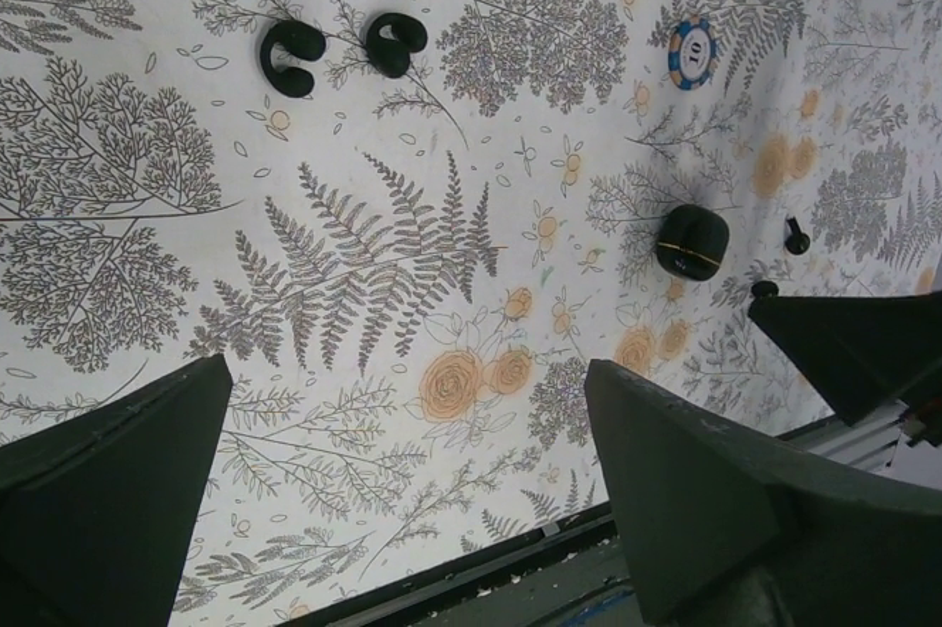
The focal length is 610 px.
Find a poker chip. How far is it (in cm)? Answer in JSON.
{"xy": [691, 41], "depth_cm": 34.6}
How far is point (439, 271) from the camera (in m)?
0.296
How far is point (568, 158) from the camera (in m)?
0.322
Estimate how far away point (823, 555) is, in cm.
6.4
